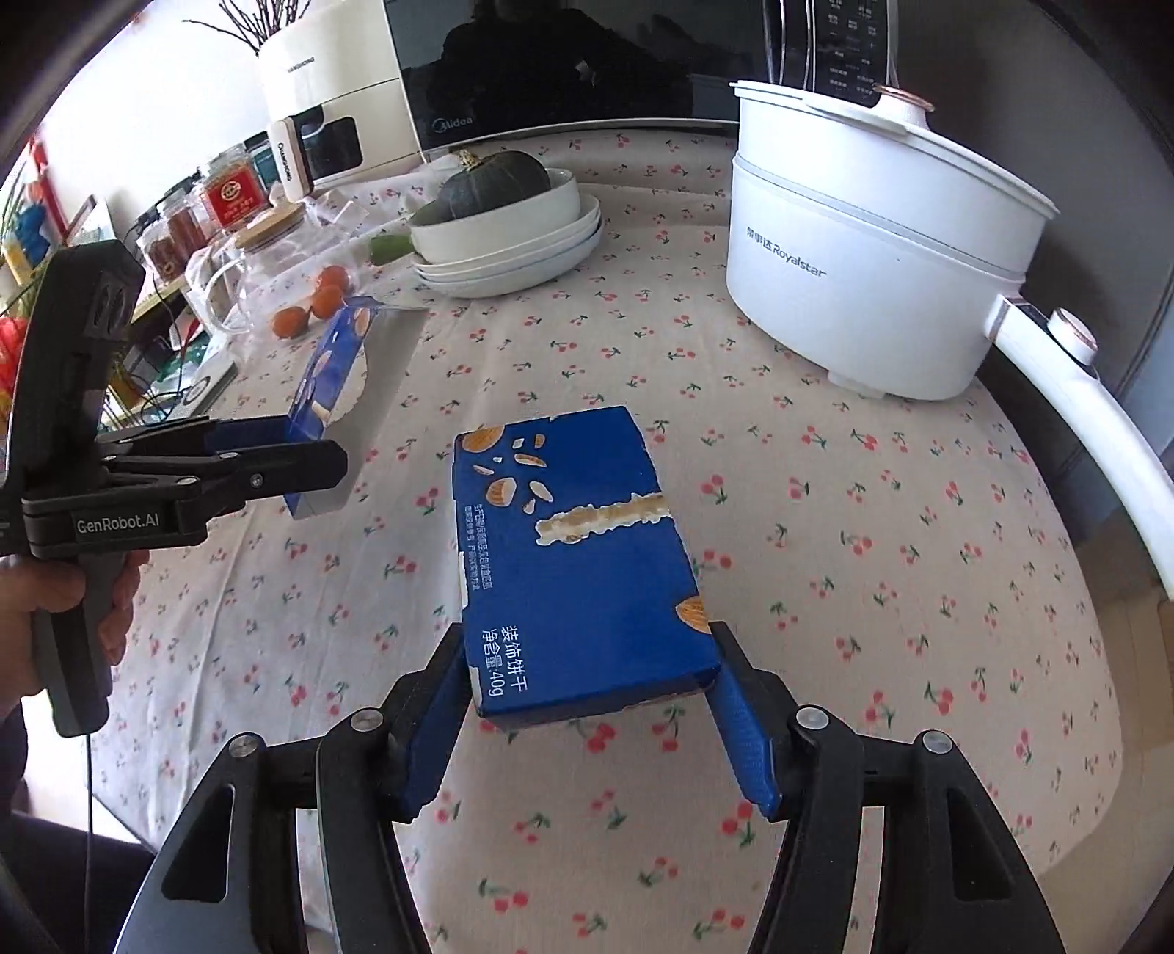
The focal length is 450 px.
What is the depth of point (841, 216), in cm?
16.9
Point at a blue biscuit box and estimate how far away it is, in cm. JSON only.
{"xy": [585, 617], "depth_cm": 10.4}
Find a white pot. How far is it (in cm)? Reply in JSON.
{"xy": [882, 249], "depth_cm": 16.7}
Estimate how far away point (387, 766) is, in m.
0.07
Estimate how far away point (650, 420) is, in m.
0.24
